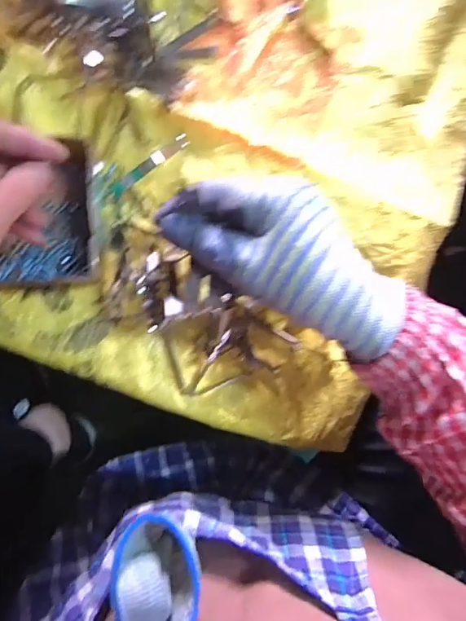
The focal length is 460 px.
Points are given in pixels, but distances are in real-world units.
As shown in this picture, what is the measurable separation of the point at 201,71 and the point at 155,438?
62.2cm

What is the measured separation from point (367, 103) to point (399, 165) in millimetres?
62

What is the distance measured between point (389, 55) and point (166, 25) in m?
0.192

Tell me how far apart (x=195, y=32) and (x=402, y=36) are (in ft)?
0.589

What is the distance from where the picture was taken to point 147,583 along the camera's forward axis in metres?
0.224

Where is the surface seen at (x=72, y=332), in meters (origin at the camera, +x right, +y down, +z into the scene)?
(-0.131, 0.018, 0.373)

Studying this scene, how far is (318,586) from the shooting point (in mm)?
273

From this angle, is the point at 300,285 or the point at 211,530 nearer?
the point at 300,285

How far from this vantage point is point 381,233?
0.379 metres

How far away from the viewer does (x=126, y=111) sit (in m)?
0.365

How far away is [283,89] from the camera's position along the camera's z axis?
1.290 ft

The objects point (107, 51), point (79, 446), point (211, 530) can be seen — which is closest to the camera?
point (211, 530)

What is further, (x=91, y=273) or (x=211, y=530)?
(x=91, y=273)

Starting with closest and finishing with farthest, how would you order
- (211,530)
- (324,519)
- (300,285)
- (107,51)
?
(300,285) → (211,530) → (324,519) → (107,51)

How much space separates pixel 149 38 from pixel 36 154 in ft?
0.532

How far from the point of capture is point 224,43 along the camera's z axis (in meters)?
0.388

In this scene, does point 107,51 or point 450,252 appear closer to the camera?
point 107,51

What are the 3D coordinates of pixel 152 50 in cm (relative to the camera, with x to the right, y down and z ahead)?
(-6.6, -21.4, 37.8)

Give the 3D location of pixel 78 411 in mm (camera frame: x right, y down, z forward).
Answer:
(-262, 171, 778)

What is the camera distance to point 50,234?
0.369m

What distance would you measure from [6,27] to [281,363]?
34.6 cm

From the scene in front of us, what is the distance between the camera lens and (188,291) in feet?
1.242

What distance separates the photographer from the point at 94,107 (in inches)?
14.11
